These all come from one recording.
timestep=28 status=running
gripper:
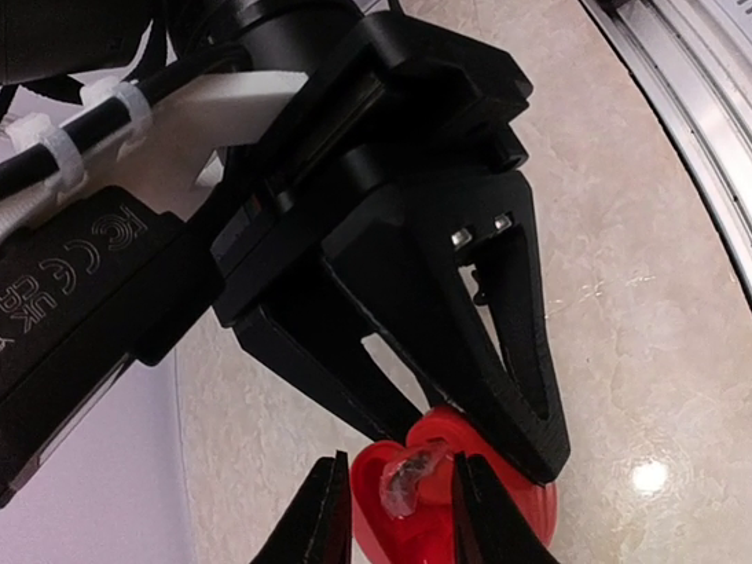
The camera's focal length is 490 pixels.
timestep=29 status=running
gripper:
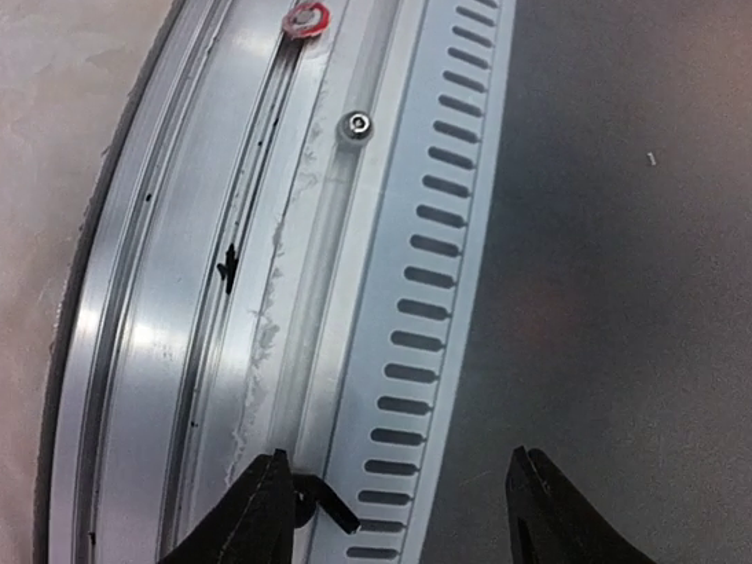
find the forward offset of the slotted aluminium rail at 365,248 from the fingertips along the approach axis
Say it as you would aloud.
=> Eight centimetres
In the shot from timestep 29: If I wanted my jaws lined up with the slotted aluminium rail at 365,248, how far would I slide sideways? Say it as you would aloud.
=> Left one centimetre
